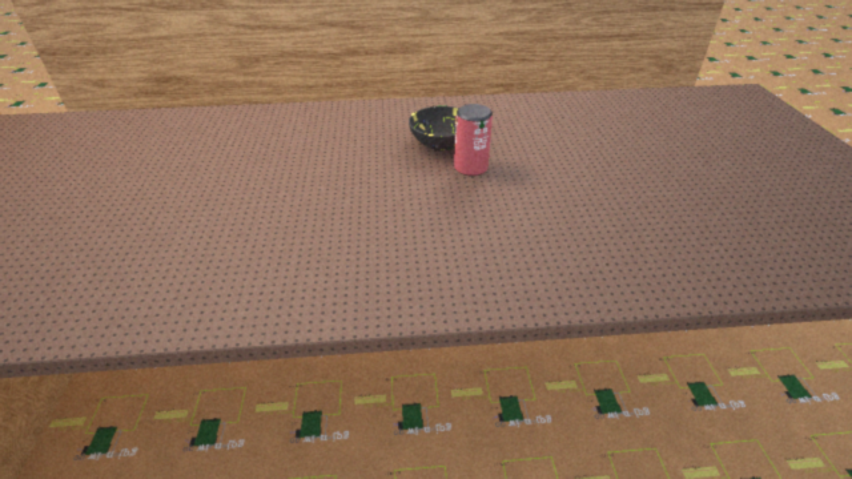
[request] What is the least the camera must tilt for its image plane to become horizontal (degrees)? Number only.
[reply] 50
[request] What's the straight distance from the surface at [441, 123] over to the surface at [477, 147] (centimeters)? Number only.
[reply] 20
